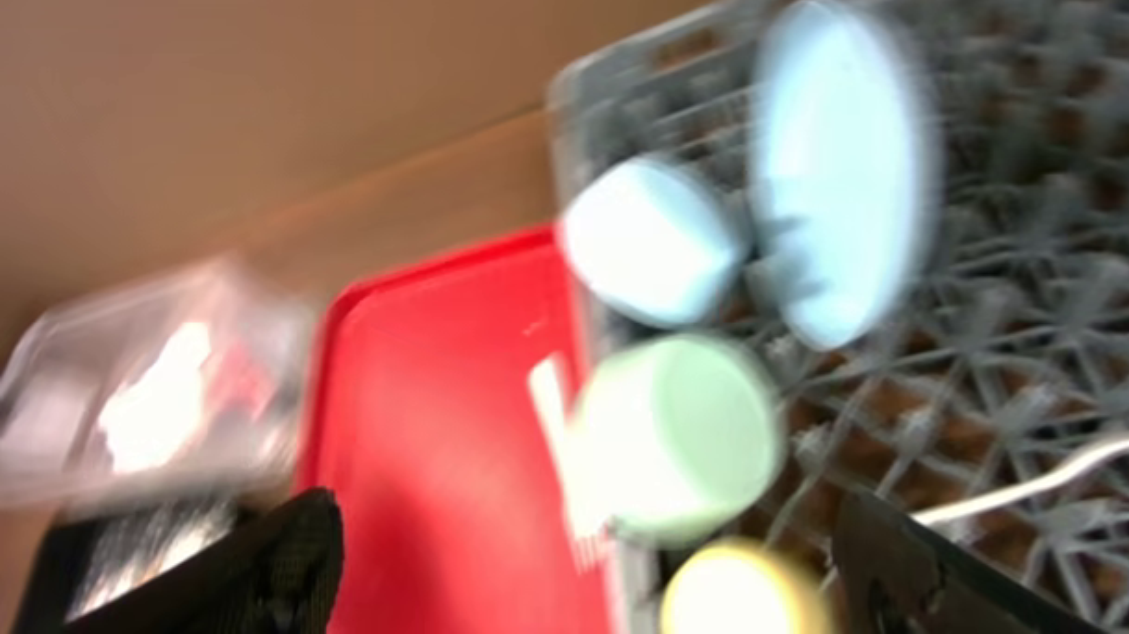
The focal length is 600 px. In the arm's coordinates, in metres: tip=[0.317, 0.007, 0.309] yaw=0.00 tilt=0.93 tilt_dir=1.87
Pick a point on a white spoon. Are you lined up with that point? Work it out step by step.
White spoon: pixel (1066, 471)
Where the gripper would land if lowered straight down: (756, 561)
Offset right in the image ≈ 0.154 m
Offset up in the image ≈ 0.046 m
Image right, in the arm's axes = (cos(yaw), sin(yaw)) = (cos(0.00), sin(0.00)) = (1.000, 0.000)
Image up, in the arm's axes = (-sin(yaw), cos(yaw)) = (0.000, 1.000)
Move = offset right · image right + offset up · image up = 0.154 · (1.000, 0.000) + 0.046 · (0.000, 1.000) = (0.154, 0.046) m
Target = tip + move = (0.317, 0.007) + (0.154, 0.046) = (0.471, 0.053) m
Length of the move = √(0.154² + 0.046²) = 0.161 m
Lined up (within 0.02 m)? 0.161 ≥ 0.02, so no
